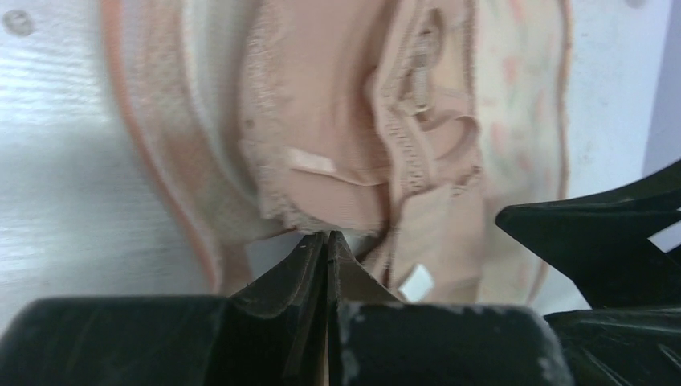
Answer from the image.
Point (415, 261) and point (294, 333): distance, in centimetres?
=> 11.2 centimetres.
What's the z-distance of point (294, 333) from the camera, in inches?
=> 2.6 inches.
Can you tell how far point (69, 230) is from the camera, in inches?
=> 4.5 inches.
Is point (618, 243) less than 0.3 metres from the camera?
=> Yes.
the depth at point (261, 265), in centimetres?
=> 16.3 centimetres.
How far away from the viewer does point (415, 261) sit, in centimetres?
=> 16.8 centimetres.
